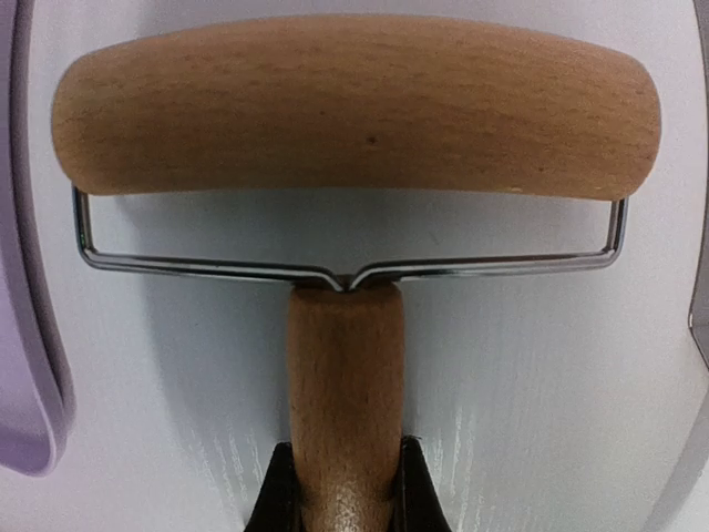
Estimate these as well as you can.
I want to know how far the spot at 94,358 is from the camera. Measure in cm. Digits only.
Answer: 9.5
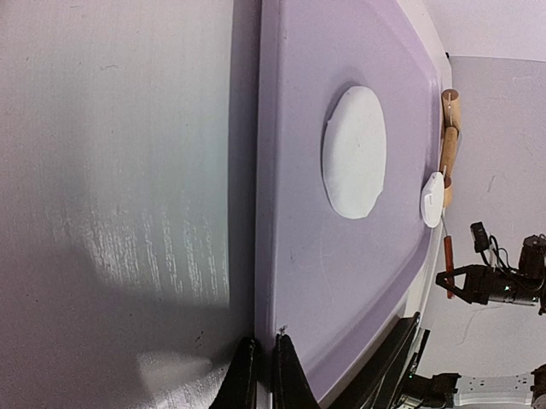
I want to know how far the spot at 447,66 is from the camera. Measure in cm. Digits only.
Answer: 46.8
